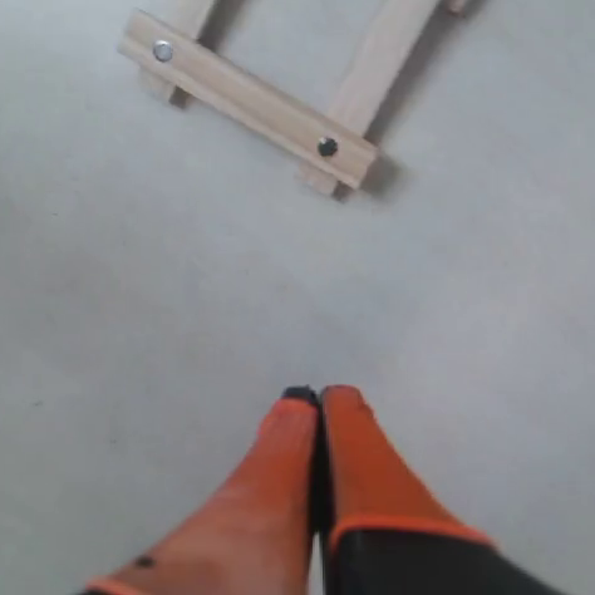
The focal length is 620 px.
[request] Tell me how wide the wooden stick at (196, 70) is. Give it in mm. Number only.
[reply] 18
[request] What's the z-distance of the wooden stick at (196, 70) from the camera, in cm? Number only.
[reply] 25.4
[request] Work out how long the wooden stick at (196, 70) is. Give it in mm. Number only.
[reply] 114
